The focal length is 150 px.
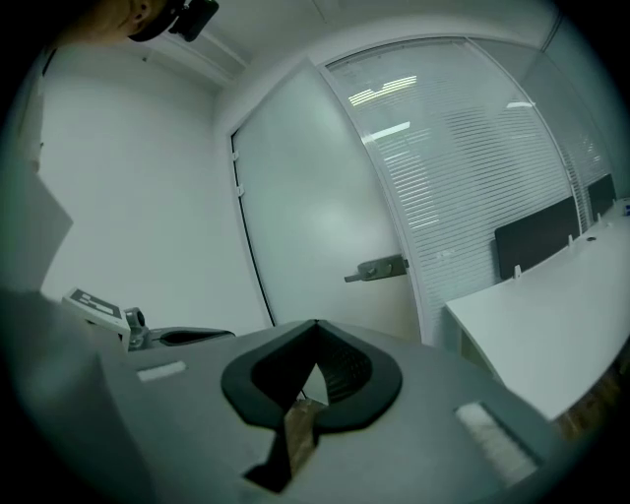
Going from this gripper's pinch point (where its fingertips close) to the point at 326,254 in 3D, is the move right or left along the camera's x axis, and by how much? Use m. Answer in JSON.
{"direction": "right", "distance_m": 0.056}

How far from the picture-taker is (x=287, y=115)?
0.790 metres

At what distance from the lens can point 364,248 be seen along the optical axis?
26.60 inches

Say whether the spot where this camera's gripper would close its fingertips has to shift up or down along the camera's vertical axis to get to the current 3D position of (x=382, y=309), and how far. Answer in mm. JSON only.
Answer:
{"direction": "down", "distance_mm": 238}

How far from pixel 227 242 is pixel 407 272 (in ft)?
3.694

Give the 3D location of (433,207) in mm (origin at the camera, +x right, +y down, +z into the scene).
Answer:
(508, -184, 536)

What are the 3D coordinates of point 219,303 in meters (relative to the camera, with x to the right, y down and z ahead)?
(-0.647, 0.359, 0.851)

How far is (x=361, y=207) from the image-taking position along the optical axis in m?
0.667

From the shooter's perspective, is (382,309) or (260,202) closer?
(382,309)

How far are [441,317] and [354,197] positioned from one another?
705mm

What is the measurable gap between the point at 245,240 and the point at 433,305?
1.130m

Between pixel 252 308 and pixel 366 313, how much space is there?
29.46 inches

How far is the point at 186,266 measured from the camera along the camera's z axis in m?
0.757

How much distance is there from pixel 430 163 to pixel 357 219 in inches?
17.02

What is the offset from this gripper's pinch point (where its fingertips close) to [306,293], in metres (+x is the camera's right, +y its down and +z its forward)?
(-0.049, 0.196, 0.707)

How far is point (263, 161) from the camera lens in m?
0.884

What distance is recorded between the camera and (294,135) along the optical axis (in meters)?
0.779

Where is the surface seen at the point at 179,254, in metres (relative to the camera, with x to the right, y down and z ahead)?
(-0.857, 0.031, 0.736)

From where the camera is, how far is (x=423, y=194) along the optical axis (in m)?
0.547

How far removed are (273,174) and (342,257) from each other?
658 millimetres

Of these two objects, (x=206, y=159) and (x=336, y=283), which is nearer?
(x=336, y=283)

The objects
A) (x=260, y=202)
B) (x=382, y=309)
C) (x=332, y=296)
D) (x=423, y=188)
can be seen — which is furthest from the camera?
(x=260, y=202)

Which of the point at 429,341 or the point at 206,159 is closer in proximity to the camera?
the point at 429,341

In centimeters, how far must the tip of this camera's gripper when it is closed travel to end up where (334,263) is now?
63.9

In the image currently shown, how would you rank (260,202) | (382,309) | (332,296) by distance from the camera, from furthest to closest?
(260,202)
(332,296)
(382,309)

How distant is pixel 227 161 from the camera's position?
0.992 metres

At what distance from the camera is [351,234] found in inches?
27.39
